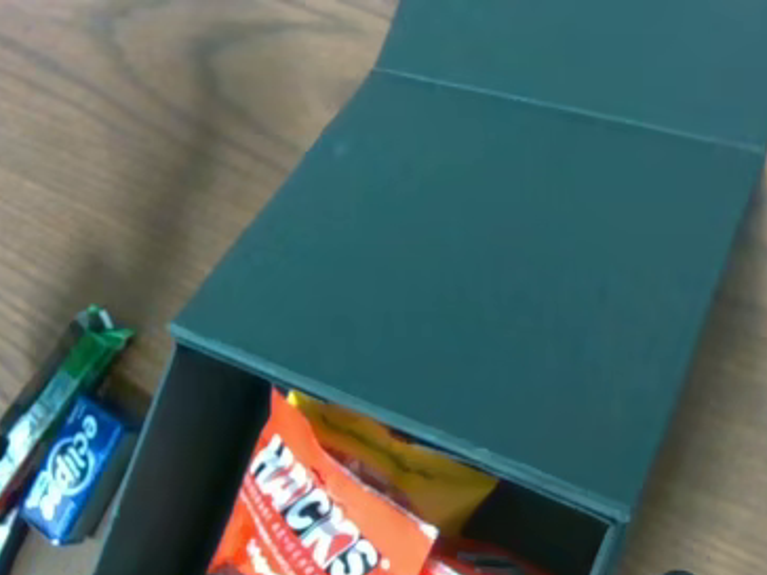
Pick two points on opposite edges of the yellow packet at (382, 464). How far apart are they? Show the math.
True size ≈ 7.8 cm
Opposite edges: (314, 431), (475, 509)
Size in pixels = √((475 - 314)² + (509 - 431)²) = 179 px
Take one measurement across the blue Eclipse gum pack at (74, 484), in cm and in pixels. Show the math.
True size ≈ 7.6 cm
Opposite edges: (48, 537), (110, 413)
Size in pixels = √((110 - 48)² + (537 - 413)²) = 139 px
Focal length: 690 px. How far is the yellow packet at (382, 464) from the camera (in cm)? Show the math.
Depth = focal length × true size / size in pixels = 690 × 7.8 / 179 = 30.1 cm
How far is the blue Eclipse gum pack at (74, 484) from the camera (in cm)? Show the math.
Depth = focal length × true size / size in pixels = 690 × 7.6 / 139 = 37.7 cm
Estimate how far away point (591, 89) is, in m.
0.324
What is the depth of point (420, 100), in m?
0.343
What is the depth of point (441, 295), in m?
0.279
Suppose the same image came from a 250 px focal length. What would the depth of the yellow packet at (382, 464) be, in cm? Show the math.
Depth = focal length × true size / size in pixels = 250 × 7.8 / 179 = 10.9 cm
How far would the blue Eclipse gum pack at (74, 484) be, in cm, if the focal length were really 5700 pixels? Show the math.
Depth = focal length × true size / size in pixels = 5700 × 7.6 / 139 = 311.7 cm
